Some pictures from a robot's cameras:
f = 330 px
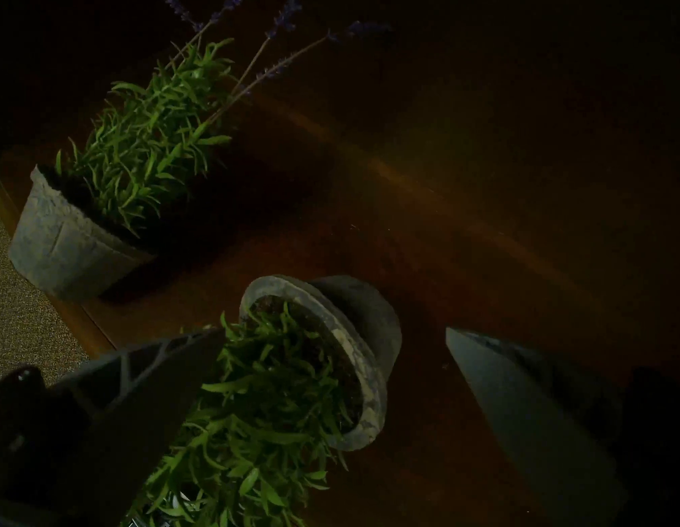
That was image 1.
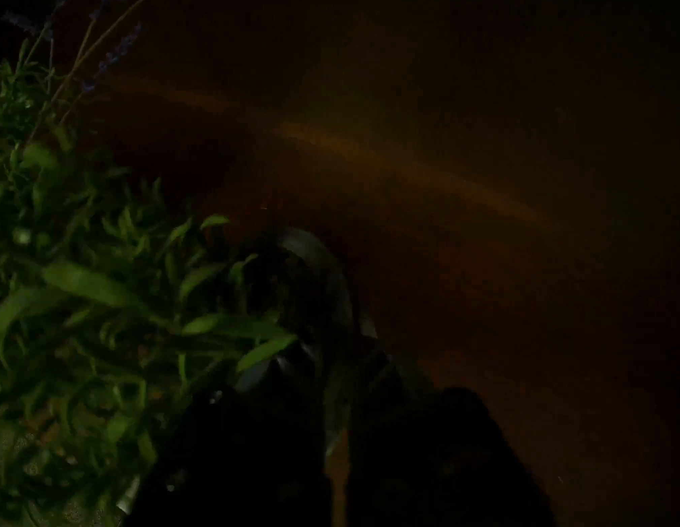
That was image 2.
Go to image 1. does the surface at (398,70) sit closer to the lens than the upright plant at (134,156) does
No
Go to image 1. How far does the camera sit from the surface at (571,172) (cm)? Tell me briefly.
Estimated at 22.5 cm.
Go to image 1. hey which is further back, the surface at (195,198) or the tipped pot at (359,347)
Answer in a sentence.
The surface at (195,198) is further away.
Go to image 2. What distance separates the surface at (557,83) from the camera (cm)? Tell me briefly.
About 15.6 cm.
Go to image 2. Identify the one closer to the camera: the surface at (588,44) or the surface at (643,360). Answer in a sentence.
The surface at (588,44) is closer.
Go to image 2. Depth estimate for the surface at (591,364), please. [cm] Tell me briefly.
Somewhere near 18.5 cm.
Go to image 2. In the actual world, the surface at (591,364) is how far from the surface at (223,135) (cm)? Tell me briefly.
Approximately 32.0 cm.
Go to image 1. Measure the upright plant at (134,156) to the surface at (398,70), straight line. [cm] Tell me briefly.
Roughly 20.9 cm in a straight line.
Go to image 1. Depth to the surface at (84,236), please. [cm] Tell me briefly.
Approximately 17.0 cm.
